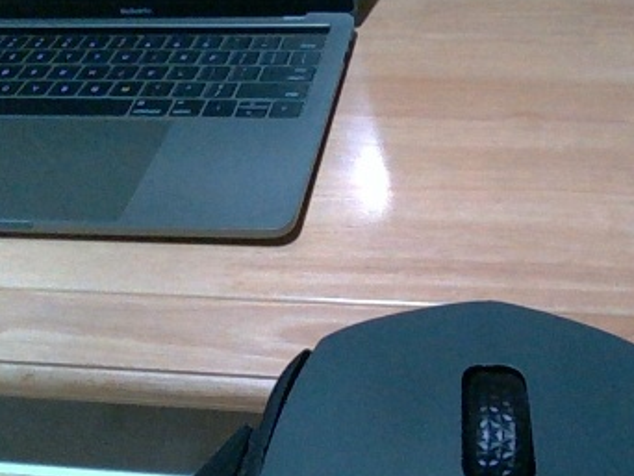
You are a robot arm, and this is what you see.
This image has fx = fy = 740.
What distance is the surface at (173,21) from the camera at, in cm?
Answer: 51.2 centimeters.
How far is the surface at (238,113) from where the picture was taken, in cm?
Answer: 42.0 centimeters.
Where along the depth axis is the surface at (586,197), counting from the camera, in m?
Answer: 0.347 meters.
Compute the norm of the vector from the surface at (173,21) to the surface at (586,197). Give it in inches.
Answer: 12.0 inches.
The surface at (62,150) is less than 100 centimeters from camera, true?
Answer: Yep.
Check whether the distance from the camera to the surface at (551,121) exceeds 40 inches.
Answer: Nope.
